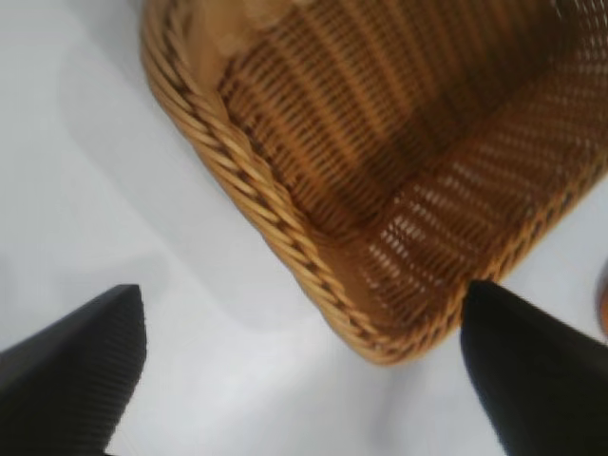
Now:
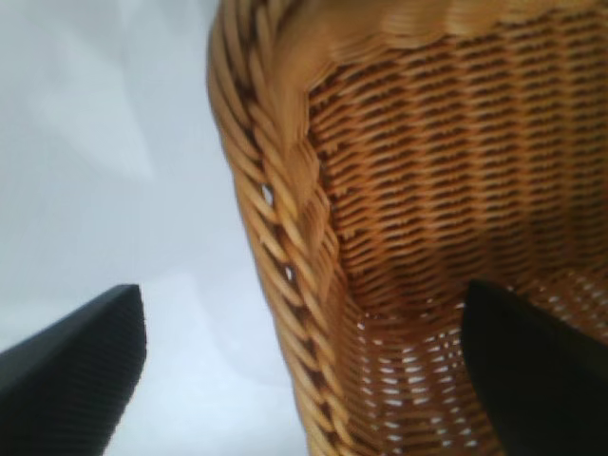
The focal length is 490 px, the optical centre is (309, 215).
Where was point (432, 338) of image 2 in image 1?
[385, 232]
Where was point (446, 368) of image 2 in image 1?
[403, 246]
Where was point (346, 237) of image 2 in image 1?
[291, 184]
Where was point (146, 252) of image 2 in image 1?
[144, 265]
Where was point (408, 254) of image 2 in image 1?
[341, 178]
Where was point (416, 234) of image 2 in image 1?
[340, 160]
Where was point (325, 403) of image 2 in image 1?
[326, 282]
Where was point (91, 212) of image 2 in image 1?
[87, 252]
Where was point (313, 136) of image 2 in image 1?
[233, 118]
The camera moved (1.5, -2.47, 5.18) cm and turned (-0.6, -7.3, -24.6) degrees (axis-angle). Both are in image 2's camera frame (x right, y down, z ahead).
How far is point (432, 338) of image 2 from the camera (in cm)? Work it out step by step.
Same point in image 1: (385, 232)
Lens distortion: small
With the camera's turn undone = (385, 232) rotated by (0.6, 7.3, 24.6) degrees = (435, 272)
Disparity in y = 272 − 338 = -66 px
Pixels from centre = 272 − 215 = 57 px
Depth = (focal length × move down − pixels from centre × move ahead) ÷ disparity = (490 × (-2.47) − 57 × 5.18) ÷ (-66) = (-1210.3 − 295.26) ÷ (-66) = -1505.56 ÷ (-66) = 22.8 cm
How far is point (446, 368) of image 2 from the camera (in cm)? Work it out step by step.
Same point in image 1: (403, 246)
Lens distortion: small
With the camera's turn undone = (403, 246) rotated by (0.6, 7.3, 24.6) degrees = (446, 293)
Disparity in y = 293 − 368 = -75 px
Pixels from centre = 293 − 215 = 78 px
Depth = (focal length × move down − pixels from centre × move ahead) ÷ disparity = (490 × (-2.47) − 78 × 5.18) ÷ (-75) = (-1210.3 − 404.04) ÷ (-75) = -1614.34 ÷ (-75) = 21.5 cm
